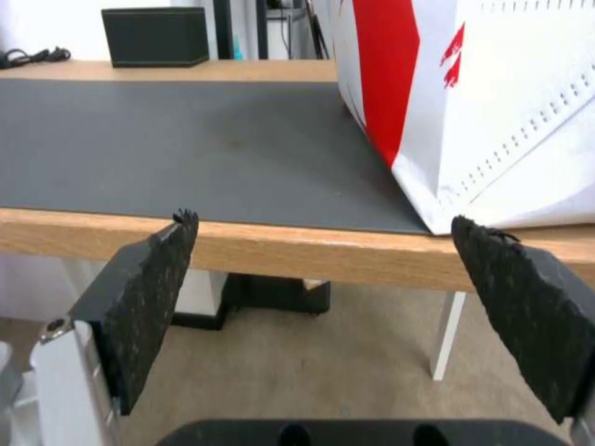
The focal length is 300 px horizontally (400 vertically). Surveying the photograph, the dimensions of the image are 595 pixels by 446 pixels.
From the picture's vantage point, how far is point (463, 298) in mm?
934

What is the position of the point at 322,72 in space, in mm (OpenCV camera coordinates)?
(51, -248, 658)

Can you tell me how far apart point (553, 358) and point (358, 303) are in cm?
127.1

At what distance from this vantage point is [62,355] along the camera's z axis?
0.214 feet

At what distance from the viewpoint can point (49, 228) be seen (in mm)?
241

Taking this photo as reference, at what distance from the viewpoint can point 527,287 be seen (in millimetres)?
88

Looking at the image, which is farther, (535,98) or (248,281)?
(248,281)

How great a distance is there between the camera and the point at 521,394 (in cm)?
102.7

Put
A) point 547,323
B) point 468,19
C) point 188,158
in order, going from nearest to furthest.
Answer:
point 547,323 < point 468,19 < point 188,158

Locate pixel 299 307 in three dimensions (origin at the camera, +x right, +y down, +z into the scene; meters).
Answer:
(0.002, 0.261, 1.255)

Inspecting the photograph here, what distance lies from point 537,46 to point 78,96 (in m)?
0.621

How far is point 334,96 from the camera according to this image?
491mm

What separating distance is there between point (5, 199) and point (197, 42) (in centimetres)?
58.4

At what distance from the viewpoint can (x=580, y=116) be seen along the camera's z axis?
18.4 centimetres

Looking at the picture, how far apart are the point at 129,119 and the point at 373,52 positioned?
1.138ft

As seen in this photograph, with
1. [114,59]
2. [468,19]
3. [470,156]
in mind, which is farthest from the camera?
[114,59]

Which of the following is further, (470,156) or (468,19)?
(470,156)

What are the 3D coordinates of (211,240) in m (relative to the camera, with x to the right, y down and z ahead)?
(-0.065, 0.009, 0.225)

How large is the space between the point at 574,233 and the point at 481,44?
0.130m

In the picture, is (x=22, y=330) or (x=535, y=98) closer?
(x=535, y=98)

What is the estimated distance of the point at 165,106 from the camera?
1.494ft

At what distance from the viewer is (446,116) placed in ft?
0.607

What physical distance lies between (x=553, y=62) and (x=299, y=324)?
1.128m
